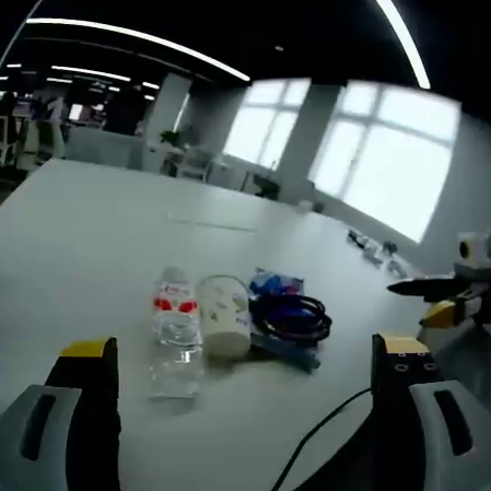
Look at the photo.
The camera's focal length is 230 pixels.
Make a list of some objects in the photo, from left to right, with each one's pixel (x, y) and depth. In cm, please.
green potted plant: [173, 138], 334.5 cm
clear plastic water bottle: [177, 360], 17.2 cm
white office chair: [196, 162], 322.6 cm
white paper cup: [222, 301], 24.3 cm
blue snack package: [264, 281], 37.8 cm
coiled black cable: [300, 319], 29.0 cm

